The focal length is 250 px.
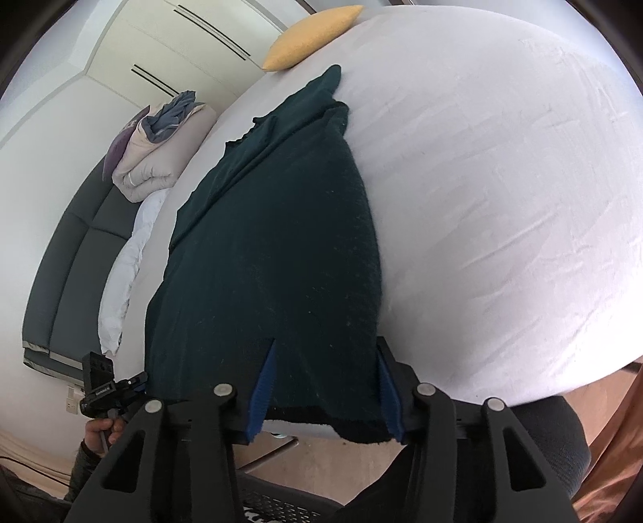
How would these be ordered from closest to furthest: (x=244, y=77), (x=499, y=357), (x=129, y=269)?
1. (x=499, y=357)
2. (x=129, y=269)
3. (x=244, y=77)

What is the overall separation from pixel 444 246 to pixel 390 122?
0.164m

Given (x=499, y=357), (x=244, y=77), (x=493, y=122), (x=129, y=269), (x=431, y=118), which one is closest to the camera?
(x=499, y=357)

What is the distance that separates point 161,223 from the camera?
937 millimetres

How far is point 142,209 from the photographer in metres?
1.234

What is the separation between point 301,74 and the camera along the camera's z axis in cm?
53.6

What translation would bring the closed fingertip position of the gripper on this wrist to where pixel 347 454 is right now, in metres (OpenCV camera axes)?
(0.065, 0.499, 0.487)

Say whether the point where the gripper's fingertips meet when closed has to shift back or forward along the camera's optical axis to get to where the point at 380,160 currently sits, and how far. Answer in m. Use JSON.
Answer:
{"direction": "forward", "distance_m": 0.076}

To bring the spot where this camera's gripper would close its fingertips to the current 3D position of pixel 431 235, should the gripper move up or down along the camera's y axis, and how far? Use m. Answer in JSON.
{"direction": "up", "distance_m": 0.064}

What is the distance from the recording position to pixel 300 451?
69.7cm

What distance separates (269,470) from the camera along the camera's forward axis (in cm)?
72.4

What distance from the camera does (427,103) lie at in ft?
0.646

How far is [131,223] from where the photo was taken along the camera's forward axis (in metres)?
1.360

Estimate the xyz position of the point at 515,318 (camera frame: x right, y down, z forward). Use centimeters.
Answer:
(9.7, 2.1, 9.8)

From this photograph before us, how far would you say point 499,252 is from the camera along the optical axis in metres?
0.115

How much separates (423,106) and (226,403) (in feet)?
0.949

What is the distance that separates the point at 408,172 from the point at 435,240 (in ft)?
0.240

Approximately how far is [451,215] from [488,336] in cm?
8.1

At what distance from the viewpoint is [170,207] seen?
92.1 cm

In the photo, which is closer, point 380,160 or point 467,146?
point 467,146

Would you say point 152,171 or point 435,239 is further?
point 152,171

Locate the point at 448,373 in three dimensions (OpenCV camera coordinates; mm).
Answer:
(64, 50, 112)

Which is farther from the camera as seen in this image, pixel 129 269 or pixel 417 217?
pixel 129 269

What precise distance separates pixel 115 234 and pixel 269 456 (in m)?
1.694

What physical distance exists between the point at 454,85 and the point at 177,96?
5.907ft

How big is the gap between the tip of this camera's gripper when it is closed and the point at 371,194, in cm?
12.9

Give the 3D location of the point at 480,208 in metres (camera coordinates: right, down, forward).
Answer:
(0.098, -0.044, 0.131)
